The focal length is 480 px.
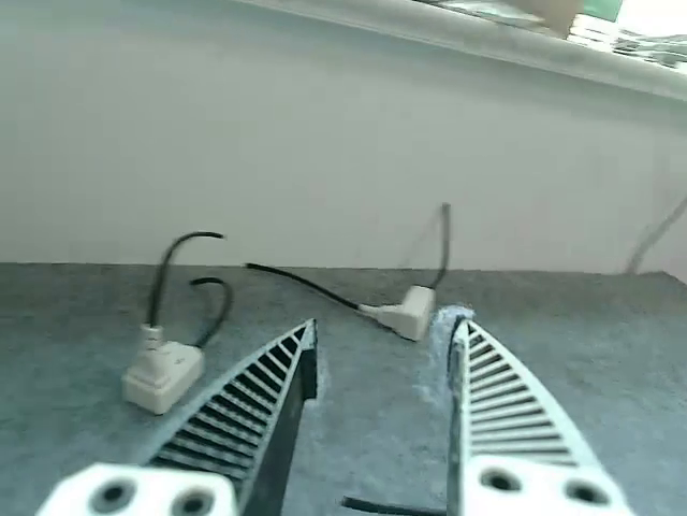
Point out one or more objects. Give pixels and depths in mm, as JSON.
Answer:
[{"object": "plain white wall", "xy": [323, 141], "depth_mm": 462}, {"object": "ledge", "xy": [471, 30], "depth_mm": 426}]

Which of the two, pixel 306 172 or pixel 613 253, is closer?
pixel 306 172

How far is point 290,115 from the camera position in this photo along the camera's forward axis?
441mm

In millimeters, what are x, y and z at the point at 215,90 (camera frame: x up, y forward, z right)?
(142, 412, -109)

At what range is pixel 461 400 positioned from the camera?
3.87 inches

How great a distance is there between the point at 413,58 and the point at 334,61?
7.5 centimetres

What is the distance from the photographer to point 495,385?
0.100 m

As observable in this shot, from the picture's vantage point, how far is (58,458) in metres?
0.271

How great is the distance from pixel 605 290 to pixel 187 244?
517mm

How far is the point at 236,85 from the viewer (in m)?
0.414

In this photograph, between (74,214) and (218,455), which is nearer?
(218,455)

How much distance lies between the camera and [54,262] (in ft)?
1.451

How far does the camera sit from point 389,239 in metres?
0.538

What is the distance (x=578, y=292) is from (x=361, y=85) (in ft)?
1.244

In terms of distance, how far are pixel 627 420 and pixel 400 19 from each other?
381 mm

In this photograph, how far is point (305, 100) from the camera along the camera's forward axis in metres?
0.437

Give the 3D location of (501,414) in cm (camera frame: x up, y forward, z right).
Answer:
(-3.0, 9.2, 3.0)

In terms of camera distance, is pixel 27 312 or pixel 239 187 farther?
pixel 239 187
